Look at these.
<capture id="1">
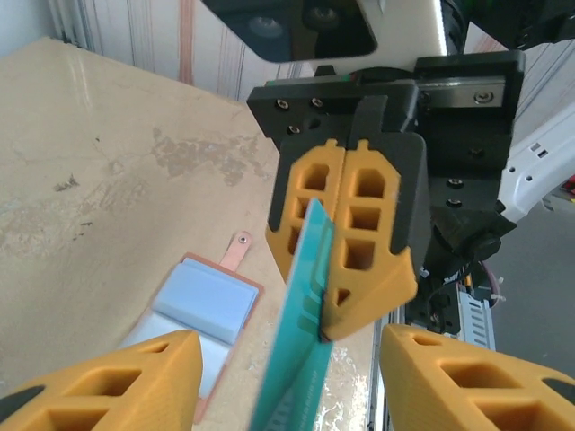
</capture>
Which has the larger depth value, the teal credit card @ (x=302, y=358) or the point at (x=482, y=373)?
the teal credit card @ (x=302, y=358)
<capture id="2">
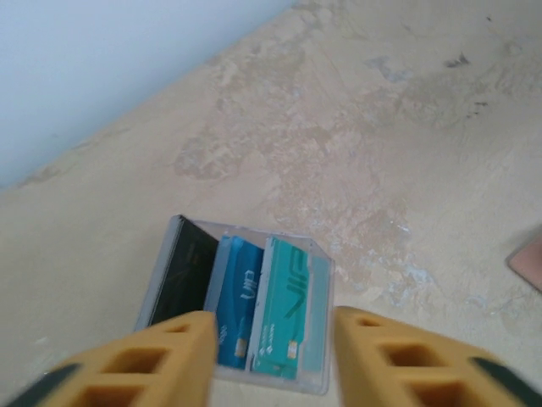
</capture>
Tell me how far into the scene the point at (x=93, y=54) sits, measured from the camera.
44.5 centimeters
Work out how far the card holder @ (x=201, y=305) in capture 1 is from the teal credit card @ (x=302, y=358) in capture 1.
29.8 centimeters
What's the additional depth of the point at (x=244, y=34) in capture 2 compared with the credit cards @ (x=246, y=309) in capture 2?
28.2 centimeters
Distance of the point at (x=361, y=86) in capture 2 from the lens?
40.3 centimeters
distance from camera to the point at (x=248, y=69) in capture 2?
45.6 centimeters
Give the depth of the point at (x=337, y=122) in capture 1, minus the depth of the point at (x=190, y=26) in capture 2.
-37.3 centimeters
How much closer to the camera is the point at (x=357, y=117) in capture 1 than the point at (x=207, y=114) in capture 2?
29.7 centimeters
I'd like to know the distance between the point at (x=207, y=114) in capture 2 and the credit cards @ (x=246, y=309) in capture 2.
27.1 centimeters
